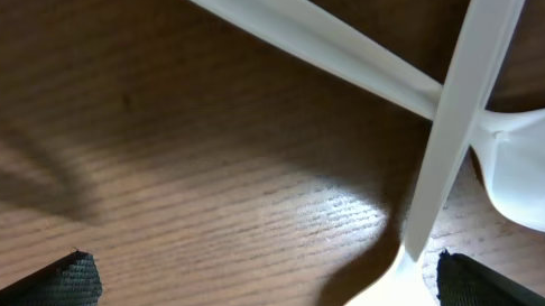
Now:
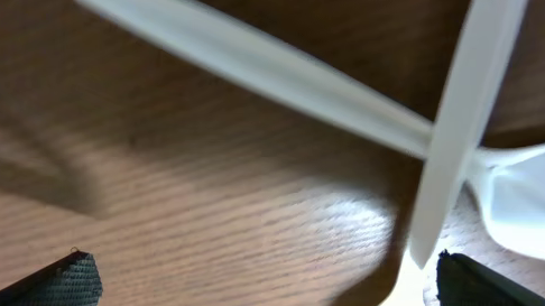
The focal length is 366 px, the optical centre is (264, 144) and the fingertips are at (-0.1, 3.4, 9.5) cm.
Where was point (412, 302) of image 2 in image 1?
[410, 277]
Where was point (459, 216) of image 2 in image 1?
[461, 187]
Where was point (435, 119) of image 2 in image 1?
[444, 80]
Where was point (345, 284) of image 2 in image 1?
[343, 260]
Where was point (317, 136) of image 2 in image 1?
[321, 96]
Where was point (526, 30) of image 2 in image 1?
out of view
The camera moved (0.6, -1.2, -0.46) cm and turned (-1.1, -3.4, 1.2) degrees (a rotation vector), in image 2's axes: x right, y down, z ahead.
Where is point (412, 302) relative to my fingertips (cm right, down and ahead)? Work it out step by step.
In image 1: (410, 277)
Lens distortion: small
Without the rotation = (410, 277) rotated by (1.1, 3.4, -1.2) degrees = (437, 269)
Disparity in y = 269 - 302 = -33 px
Pixels from centre = 269 - 144 = 125 px
Depth = (focal length * move down - pixels from centre * move ahead) / disparity = (366 * (-1.2) - 125 * (-0.46)) / (-33) = (-439.2 - (-57.5)) / (-33) = -381.7 / (-33) = 11.6 cm
Right of the camera = (x - centre x) * depth / focal length = (412 - 264) * 11.6 / 366 = 4.7 cm
Down from the camera = (y - centre y) * depth / focal length = (302 - 144) * 11.6 / 366 = 5.0 cm
From the fingertips = (right, down, depth) - fingertips = (4.7, 5.0, 11.6) - (-0.1, 3.4, 9.5) = (4.8, 1.6, 2.1) cm
Between the fingers? no
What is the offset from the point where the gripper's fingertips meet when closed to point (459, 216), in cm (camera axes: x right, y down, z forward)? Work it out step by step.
In image 1: (461, 187)
Lens distortion: small
Without the rotation = (461, 187) rotated by (1.1, 3.4, -1.2) degrees = (490, 177)
Disparity in y = 177 - 216 = -39 px
Pixels from centre = 177 - 144 = 33 px
Depth = (focal length * move down - pixels from centre * move ahead) / disparity = (366 * (-1.2) - 33 * (-0.46)) / (-39) = (-439.2 - (-15.18)) / (-39) = -424.02 / (-39) = 10.9 cm
Right of the camera = (x - centre x) * depth / focal length = (459 - 264) * 10.9 / 366 = 5.8 cm
Down from the camera = (y - centre y) * depth / focal length = (216 - 144) * 10.9 / 366 = 2.1 cm
From the fingertips = (right, down, depth) - fingertips = (5.8, 2.1, 10.9) - (-0.1, 3.4, 9.5) = (5.9, -1.3, 1.4) cm
Between the fingers? no
